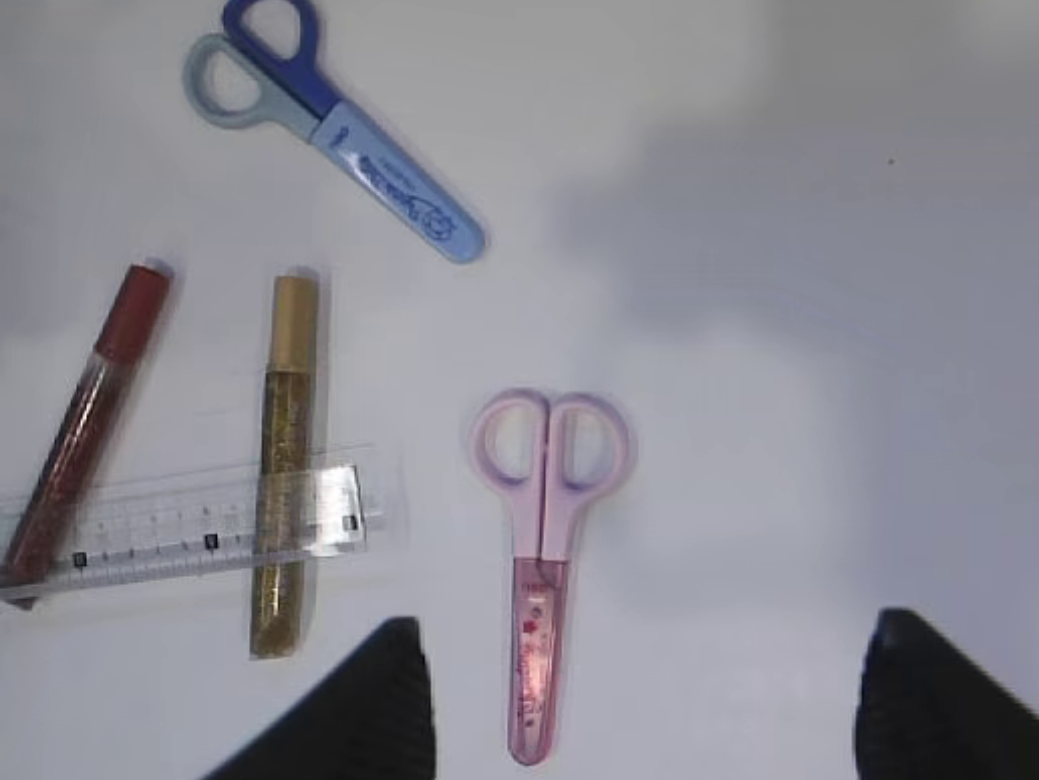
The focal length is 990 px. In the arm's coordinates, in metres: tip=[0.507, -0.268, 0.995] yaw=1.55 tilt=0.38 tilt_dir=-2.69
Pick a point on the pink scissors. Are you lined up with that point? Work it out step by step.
Pink scissors: at (540, 555)
Going straight down, the gripper lands at: (739, 455)
Error right in the image ≈ -0.065 m
Error up in the image ≈ -0.034 m
Image right, in the arm's axes = (cos(yaw), sin(yaw)) = (cos(1.55), sin(1.55)) = (0.021, 1.000)
Image up, in the arm's axes = (-sin(yaw), cos(yaw)) = (-1.000, 0.021)
Move = error right × image right + error up × image up = -0.065 × (0.021, 1.000) + (-0.034) × (-1.000, 0.021) = (0.033, -0.066) m
Target = tip + move = (0.507, -0.268) + (0.033, -0.066) = (0.540, -0.334) m
Length of the move = √(0.033² + (-0.066)²) = 0.074 m
Lined up (within 0.02 m)? 0.074 ≥ 0.02, so no
